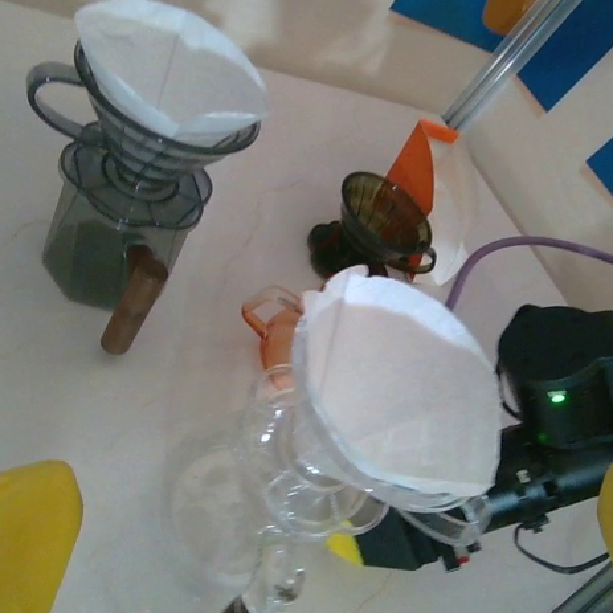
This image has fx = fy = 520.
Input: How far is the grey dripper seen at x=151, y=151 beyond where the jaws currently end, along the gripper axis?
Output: About 22 cm.
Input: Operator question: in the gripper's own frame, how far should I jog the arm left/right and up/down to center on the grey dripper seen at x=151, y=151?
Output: 10 cm left / 2 cm up.
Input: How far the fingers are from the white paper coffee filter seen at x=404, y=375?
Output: About 14 cm.
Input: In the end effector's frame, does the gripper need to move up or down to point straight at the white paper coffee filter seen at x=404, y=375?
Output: Down.
